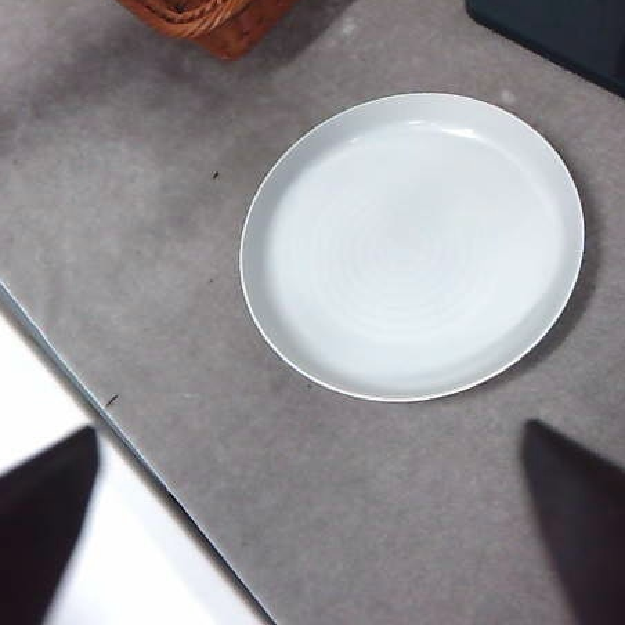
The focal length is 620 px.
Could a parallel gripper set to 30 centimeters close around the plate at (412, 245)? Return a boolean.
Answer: true
